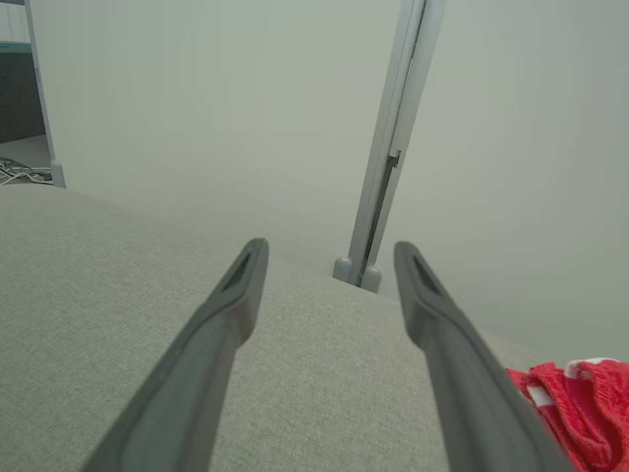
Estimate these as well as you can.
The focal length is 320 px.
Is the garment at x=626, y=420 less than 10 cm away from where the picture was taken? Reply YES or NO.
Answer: NO
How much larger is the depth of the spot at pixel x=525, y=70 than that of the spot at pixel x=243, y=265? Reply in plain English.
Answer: Relative to the spot at pixel x=243, y=265, the spot at pixel x=525, y=70 is further back by 37.1 cm.
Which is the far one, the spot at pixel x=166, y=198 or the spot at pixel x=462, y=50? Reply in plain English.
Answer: Out of the spot at pixel x=166, y=198 and the spot at pixel x=462, y=50, the one further from the camera is the spot at pixel x=166, y=198.
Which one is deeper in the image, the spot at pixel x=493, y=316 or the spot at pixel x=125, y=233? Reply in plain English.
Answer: Of the spot at pixel x=125, y=233 and the spot at pixel x=493, y=316, the one farther from the camera is the spot at pixel x=493, y=316.
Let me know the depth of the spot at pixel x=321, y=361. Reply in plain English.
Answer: The depth of the spot at pixel x=321, y=361 is 29.9 cm.
